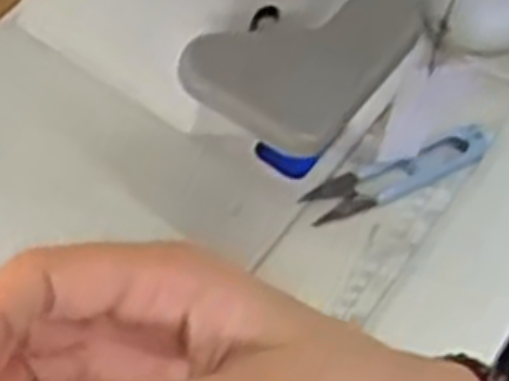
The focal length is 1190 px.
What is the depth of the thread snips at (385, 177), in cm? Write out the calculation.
Opposite edges: (304, 204), (491, 132)
Real span ≈ 9.7 cm
Span in the image = √((491 − 304)² + (204 − 132)²) = 200 px
Depth = focal length × real span / span in the image = 1190 × 9.7 / 200 = 57.7 cm
